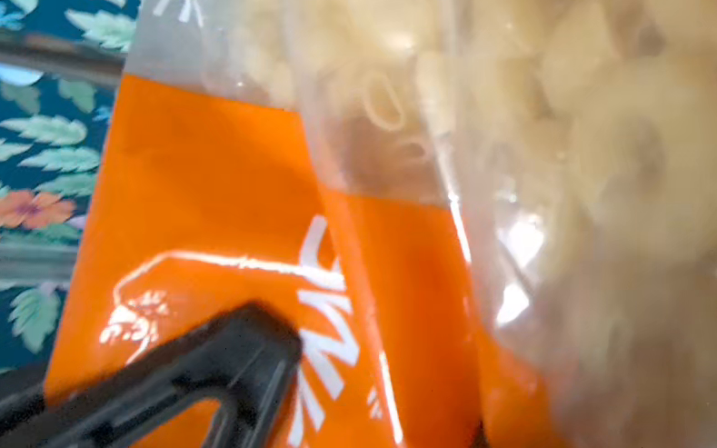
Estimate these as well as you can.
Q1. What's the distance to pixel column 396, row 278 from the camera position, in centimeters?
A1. about 10.2 centimeters

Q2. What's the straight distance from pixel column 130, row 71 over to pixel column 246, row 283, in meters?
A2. about 0.049 meters

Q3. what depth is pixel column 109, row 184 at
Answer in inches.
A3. about 5.5 inches

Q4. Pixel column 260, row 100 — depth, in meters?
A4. about 0.125 meters

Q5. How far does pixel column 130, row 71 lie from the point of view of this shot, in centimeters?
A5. about 14.0 centimeters

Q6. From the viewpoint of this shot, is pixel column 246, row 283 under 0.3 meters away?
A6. yes

